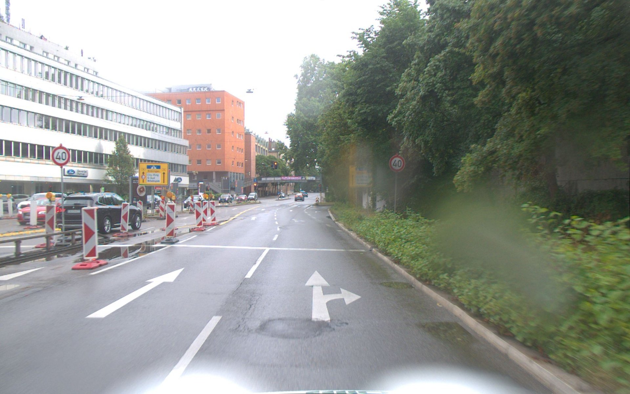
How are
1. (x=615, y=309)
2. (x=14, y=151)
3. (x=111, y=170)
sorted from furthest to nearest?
(x=111, y=170) → (x=14, y=151) → (x=615, y=309)

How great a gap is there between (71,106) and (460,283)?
77.9 m

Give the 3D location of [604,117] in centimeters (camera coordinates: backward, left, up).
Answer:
(-895, -481, 123)

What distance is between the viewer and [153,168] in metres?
36.5

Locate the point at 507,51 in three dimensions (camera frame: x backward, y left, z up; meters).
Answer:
(-8.56, -3.03, 2.19)

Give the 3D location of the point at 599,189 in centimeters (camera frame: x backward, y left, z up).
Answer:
(-1497, -791, 12)

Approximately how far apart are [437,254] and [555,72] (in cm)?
513

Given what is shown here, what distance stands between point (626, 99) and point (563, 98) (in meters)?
0.98

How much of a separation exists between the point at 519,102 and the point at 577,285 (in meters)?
7.14

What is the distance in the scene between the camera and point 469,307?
7264mm

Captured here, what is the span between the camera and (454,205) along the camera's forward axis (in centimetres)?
2640

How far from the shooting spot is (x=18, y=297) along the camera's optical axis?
8087mm

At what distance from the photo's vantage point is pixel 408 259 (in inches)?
443

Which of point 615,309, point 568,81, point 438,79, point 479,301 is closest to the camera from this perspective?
point 615,309

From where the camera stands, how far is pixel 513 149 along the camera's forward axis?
377 inches

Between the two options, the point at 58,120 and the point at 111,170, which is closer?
the point at 58,120

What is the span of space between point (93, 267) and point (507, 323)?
8733 millimetres

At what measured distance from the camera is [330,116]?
40.8 m

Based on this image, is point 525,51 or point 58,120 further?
point 58,120

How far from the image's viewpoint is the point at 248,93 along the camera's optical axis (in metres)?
40.9

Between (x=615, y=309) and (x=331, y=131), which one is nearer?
(x=615, y=309)

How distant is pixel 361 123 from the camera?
85.9 feet

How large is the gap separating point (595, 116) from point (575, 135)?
531 millimetres
